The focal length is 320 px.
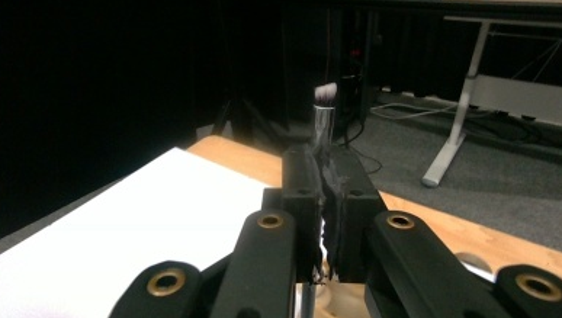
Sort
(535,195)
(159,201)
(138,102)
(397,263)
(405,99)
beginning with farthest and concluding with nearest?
(405,99) > (535,195) > (138,102) > (159,201) > (397,263)

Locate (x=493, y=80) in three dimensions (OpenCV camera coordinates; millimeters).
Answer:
(929, -344, 1359)

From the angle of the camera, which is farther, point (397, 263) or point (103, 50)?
point (103, 50)

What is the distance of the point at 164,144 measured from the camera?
1.351 metres

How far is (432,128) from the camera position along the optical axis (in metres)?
1.768

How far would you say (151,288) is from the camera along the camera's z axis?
0.056m

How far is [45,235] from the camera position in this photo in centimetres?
46.9

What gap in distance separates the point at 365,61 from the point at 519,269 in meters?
1.630

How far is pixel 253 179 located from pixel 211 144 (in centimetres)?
18.6

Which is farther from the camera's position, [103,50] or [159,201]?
[103,50]

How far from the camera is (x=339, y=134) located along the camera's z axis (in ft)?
5.788

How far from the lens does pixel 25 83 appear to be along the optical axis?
861mm

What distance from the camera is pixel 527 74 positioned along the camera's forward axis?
148.7cm

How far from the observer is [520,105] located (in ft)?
4.422

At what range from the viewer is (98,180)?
1.116 m

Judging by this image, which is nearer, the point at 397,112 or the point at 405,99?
the point at 397,112

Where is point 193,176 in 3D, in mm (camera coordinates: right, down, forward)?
(-155, 31, 564)

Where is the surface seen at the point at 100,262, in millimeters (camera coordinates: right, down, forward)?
(-242, 139, 425)

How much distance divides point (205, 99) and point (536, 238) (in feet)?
4.797

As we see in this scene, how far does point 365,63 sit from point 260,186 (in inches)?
49.21

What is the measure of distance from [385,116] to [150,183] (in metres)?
1.638

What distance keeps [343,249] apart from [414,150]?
1.676 m

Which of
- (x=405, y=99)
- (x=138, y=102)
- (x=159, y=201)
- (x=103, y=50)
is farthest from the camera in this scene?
(x=405, y=99)
